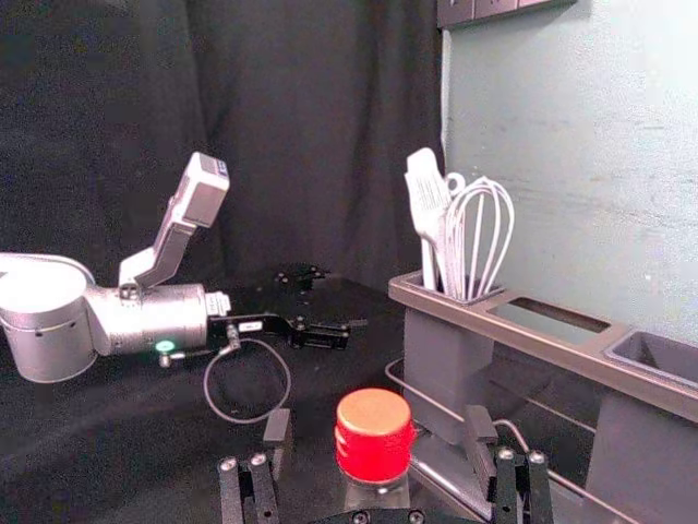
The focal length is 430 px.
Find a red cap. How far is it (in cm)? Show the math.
Position in the image: (374, 431)
Edges: (375, 389), (375, 481)
Apparent size = 481 - 389 = 92 px
Actual size ≈ 3.4 cm
Distance = focal length × actual size / apparent size = 430 × 3.4 / 92 = 15.9 cm
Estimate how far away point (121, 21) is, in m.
0.62
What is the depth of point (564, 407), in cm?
44.0
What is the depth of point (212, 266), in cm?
80.1
